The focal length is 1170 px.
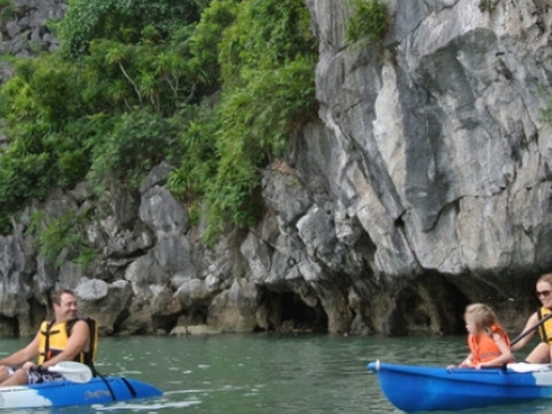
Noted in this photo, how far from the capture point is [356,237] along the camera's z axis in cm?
2566

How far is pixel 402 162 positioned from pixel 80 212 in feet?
46.1

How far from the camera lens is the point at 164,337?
99.4 ft

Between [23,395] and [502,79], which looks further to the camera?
[502,79]

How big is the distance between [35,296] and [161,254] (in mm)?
4808

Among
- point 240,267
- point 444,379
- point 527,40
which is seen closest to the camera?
point 444,379

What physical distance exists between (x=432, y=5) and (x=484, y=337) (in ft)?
33.1

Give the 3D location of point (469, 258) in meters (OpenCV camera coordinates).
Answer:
(3.73, 1.00, 22.63)

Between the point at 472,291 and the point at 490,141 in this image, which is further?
the point at 472,291

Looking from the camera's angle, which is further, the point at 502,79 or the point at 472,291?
the point at 472,291

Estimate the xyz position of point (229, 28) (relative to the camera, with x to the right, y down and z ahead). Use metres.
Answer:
(-1.22, -4.65, 30.57)

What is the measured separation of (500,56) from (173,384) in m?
8.33

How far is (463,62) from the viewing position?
2033 cm

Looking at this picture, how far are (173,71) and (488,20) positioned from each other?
51.2ft

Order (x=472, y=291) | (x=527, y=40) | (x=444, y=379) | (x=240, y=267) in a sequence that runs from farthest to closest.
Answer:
1. (x=240, y=267)
2. (x=472, y=291)
3. (x=527, y=40)
4. (x=444, y=379)

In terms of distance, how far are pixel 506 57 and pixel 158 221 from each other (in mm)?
14343

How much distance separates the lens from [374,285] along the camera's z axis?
89.6 feet

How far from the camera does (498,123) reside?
68.3ft

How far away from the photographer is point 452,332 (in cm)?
2706

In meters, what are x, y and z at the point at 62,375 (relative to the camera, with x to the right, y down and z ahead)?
(-2.35, 1.85, 12.81)

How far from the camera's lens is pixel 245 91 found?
1037 inches

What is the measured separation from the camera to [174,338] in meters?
29.5

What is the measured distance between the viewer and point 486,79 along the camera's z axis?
20284mm
